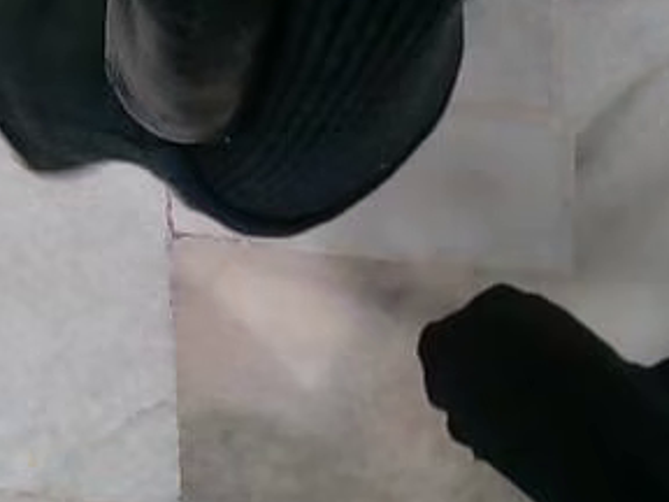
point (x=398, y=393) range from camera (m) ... 0.712
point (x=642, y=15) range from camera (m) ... 0.676
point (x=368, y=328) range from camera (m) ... 0.692
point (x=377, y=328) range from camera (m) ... 0.693
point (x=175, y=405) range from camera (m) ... 0.675
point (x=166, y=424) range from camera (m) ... 0.677
